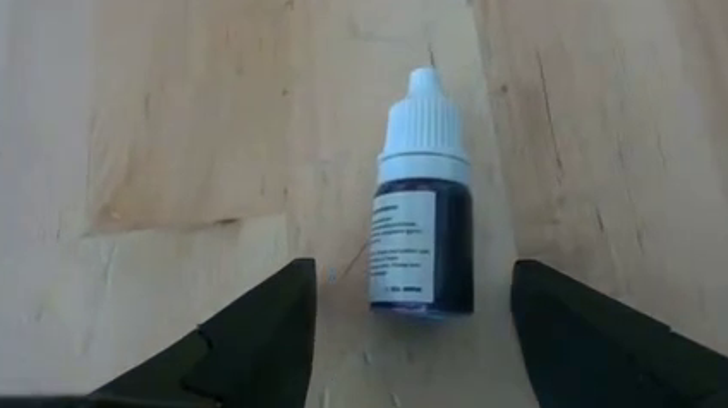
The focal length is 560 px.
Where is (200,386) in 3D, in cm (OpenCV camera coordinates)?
(-1.8, 2.0, 6.1)

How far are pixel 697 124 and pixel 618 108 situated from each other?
0.015 metres

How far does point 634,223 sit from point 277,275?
0.220ft

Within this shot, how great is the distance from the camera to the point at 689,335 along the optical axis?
0.327 feet

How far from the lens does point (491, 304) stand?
10.3 cm

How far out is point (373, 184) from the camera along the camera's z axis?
0.109 metres

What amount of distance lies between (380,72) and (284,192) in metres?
0.032

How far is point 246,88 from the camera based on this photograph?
115 millimetres

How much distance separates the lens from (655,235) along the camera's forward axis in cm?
10.4

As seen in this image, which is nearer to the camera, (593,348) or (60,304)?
(593,348)

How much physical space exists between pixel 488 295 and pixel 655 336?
3.4cm

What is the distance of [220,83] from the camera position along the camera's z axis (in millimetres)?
116

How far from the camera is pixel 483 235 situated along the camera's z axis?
106mm

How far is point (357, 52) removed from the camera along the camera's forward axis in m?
0.115

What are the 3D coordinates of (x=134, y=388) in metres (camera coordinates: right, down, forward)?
(-0.025, 0.020, 0.060)

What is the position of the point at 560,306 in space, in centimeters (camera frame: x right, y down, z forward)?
(3.0, 1.6, 8.6)

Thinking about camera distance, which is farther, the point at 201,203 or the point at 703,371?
the point at 201,203

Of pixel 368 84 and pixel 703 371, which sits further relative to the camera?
pixel 368 84

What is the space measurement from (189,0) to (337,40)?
0.113ft

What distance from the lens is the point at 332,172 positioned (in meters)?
0.110
